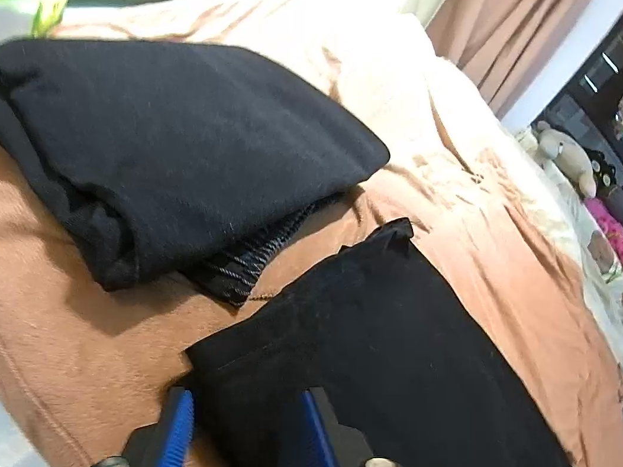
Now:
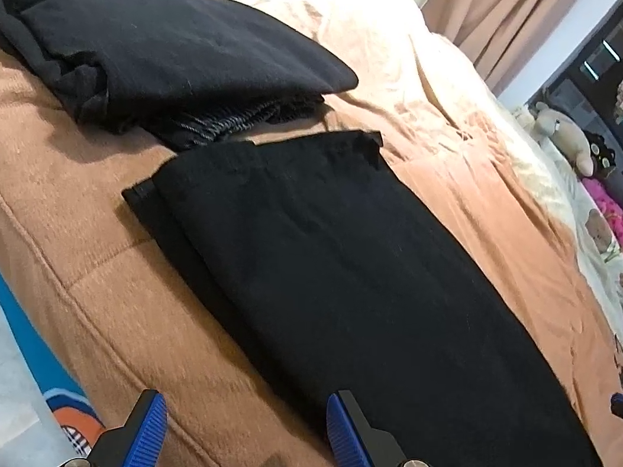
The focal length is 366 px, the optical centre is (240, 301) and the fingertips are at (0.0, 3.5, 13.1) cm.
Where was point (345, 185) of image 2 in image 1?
[379, 301]
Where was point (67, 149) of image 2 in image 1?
[90, 314]
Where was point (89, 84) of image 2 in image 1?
[111, 247]
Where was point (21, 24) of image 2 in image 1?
[12, 115]
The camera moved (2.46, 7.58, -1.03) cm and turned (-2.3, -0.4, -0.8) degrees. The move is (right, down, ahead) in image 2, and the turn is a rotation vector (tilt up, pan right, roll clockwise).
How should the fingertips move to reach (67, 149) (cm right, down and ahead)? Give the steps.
In image 1: (90, 314)
Lens distortion: too large to triangulate
Estimated depth ≈ 15.7 cm
Right of the camera ≈ -8.7 cm
Down from the camera ≈ -7.6 cm
Offset = (right, down, depth) − fingertips = (-8.7, -7.6, 15.7) − (0.0, 3.5, 13.1) = (-8.7, -11.1, 2.6) cm
Would the fingertips close on that exact spot? no
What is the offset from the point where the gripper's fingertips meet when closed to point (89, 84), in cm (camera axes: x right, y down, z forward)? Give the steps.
In image 1: (111, 247)
Lens distortion: too large to triangulate
Estimated depth ≈ 14.0 cm
Right of the camera ≈ -7.1 cm
Down from the camera ≈ -10.3 cm
Offset = (right, down, depth) − fingertips = (-7.1, -10.3, 14.0) − (0.0, 3.5, 13.1) = (-7.1, -13.8, 0.9) cm
Would the fingertips close on that exact spot? no
